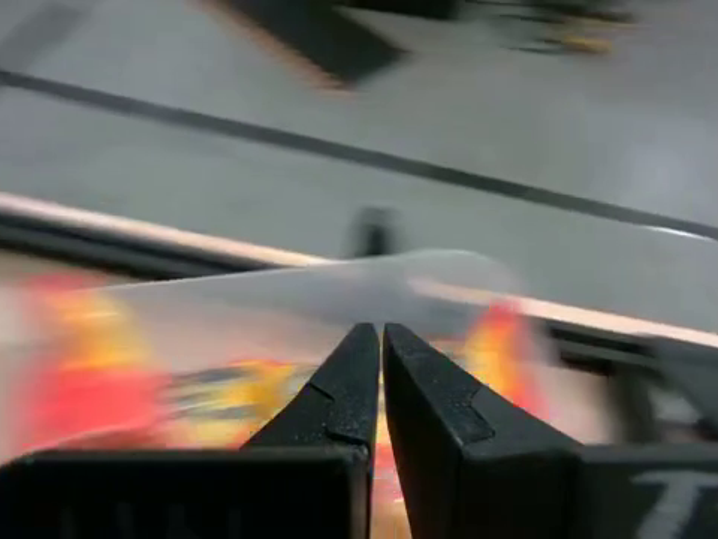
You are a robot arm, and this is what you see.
Between the surface at (646,315) and the surface at (670,184), the one lying at greater depth is the surface at (670,184).
From the lens, the surface at (313,24) is about 2.03 metres away.
From the viewpoint, the surface at (673,186) is farther than the surface at (302,297) by approximately 1.53 metres.
From the look of it, the surface at (687,228) is 1.67 metres from the camera.
From the lens, the surface at (328,93) is about 1.79 metres away.
The distance of the surface at (687,228) from the surface at (670,184) is about 0.21 metres.
